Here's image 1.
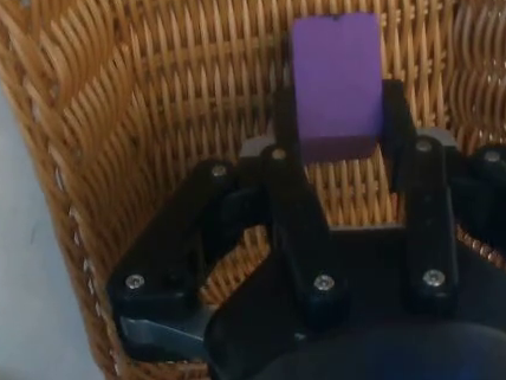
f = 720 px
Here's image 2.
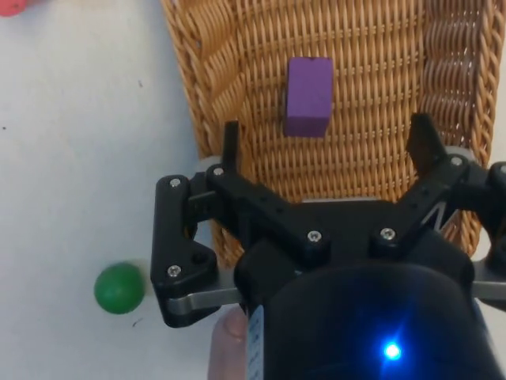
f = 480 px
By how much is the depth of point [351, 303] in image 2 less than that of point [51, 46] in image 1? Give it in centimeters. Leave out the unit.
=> 12.5
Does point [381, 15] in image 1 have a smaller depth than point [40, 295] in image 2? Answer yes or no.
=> Yes
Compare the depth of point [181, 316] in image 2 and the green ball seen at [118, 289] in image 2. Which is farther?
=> green ball seen at [118, 289] in image 2
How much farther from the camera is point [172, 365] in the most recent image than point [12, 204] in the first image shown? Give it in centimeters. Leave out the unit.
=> 19.3
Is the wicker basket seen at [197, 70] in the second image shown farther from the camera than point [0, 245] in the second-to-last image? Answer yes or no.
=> No
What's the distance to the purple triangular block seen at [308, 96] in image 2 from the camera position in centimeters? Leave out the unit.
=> 32.2
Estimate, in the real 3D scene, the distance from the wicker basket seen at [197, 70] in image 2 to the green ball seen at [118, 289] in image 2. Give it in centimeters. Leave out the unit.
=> 21.8
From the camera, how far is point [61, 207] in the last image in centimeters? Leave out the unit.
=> 41.2
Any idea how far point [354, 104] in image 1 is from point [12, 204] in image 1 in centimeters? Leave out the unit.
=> 17.7
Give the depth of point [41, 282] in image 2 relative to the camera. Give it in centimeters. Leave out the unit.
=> 45.6
